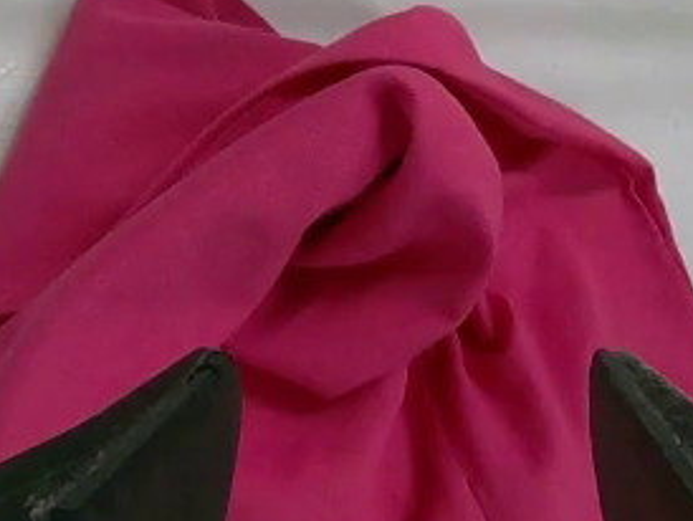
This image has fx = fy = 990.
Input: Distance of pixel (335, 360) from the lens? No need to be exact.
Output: The depth is 0.41 metres.
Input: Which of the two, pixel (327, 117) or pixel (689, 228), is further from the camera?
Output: Pixel (689, 228), I'd say.
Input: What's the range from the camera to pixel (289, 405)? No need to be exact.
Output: Somewhere near 0.42 metres.
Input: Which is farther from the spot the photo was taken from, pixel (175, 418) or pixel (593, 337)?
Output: Pixel (593, 337) lies farther out.
